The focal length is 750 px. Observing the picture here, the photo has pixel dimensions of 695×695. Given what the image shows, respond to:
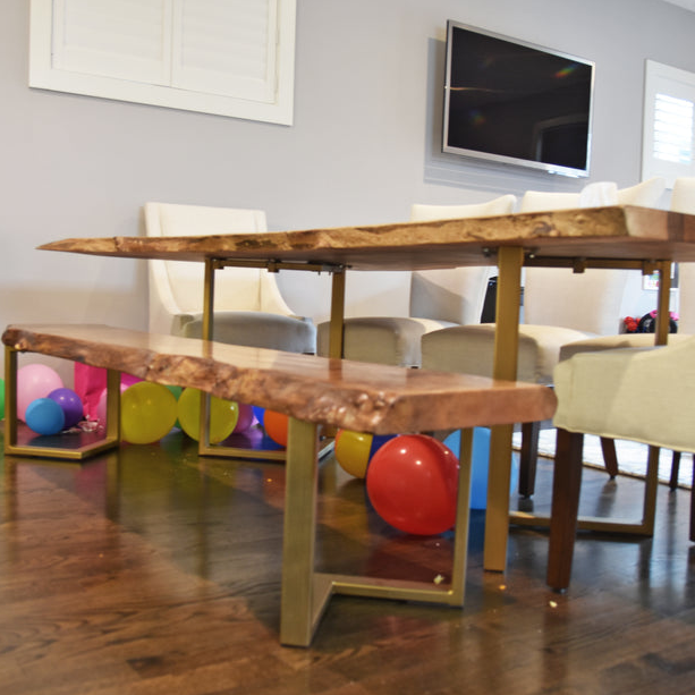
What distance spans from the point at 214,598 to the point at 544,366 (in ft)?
3.56

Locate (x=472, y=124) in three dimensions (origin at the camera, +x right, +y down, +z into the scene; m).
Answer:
(0.73, -1.30, 4.39)

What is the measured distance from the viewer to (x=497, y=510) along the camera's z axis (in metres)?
1.52

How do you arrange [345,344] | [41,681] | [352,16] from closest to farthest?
[41,681] → [345,344] → [352,16]

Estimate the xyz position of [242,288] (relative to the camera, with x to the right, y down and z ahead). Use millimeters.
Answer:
(-489, -273, 3484)

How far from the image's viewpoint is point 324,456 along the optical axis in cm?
257

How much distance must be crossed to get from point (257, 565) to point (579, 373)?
0.73 metres

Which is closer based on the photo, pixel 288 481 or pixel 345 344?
pixel 288 481

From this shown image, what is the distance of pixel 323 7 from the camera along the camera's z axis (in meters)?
3.98

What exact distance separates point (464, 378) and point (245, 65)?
293 centimetres

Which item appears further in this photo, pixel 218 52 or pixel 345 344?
pixel 218 52

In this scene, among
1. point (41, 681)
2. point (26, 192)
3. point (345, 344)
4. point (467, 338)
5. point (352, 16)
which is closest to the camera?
point (41, 681)

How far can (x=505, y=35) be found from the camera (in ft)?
14.7

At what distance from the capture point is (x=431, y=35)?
434 cm

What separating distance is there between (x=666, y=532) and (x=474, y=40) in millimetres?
3340

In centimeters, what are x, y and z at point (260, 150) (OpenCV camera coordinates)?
(-45, -101, 385)

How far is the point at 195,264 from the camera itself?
345cm

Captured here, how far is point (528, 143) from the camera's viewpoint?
4628 millimetres

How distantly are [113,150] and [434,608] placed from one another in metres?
2.85

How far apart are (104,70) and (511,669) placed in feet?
10.5

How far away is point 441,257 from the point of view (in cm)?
195

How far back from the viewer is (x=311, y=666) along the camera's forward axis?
110 centimetres
